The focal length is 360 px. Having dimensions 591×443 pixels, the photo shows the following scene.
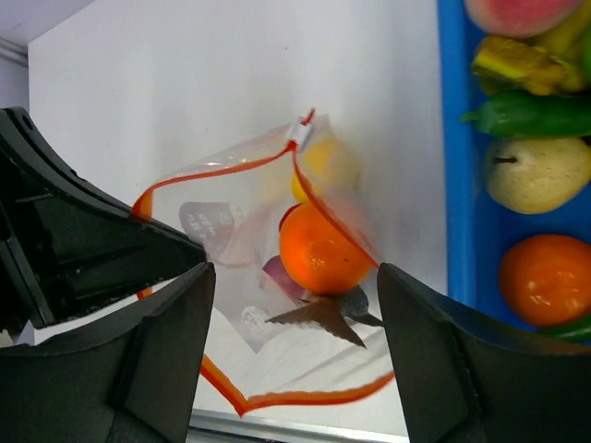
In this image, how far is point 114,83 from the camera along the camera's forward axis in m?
0.615

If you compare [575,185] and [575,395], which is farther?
[575,185]

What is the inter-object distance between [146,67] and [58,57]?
26.0 centimetres

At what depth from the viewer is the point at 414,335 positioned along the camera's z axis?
10.4cm

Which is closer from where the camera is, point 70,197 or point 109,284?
point 70,197

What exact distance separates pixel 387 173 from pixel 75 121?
0.592 meters

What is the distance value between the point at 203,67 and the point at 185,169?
0.491 feet

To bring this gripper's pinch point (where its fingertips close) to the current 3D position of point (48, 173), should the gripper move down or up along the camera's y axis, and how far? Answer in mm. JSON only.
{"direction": "up", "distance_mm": 42}

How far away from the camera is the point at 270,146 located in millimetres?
462

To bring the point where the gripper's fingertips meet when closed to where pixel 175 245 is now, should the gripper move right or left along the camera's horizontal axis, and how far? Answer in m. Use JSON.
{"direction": "left", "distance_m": 0.066}

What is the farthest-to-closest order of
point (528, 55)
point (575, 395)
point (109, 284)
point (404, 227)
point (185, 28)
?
point (185, 28) > point (404, 227) > point (528, 55) > point (109, 284) > point (575, 395)

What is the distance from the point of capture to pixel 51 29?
2.328 ft

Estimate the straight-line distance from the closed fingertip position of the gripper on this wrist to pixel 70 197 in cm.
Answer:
10.8

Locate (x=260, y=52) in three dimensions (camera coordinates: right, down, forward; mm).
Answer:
(-51, -230, 476)

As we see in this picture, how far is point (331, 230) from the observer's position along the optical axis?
0.265 metres

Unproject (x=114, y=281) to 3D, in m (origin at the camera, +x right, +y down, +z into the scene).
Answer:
(-0.097, 0.030, 0.190)

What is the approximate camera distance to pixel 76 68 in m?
0.667

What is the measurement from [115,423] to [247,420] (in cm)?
44.9

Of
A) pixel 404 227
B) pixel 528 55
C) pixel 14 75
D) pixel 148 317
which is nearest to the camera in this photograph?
pixel 148 317

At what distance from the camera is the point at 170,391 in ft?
0.322

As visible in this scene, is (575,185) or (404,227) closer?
(575,185)

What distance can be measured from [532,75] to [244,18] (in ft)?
1.302

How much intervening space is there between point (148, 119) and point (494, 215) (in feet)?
1.670

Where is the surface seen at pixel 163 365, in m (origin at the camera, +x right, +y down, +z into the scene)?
(-0.035, 0.037, 0.094)

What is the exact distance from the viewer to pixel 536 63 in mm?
221

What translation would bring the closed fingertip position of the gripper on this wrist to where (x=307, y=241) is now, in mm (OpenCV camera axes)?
(8, -8, 116)

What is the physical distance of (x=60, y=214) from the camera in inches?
6.56
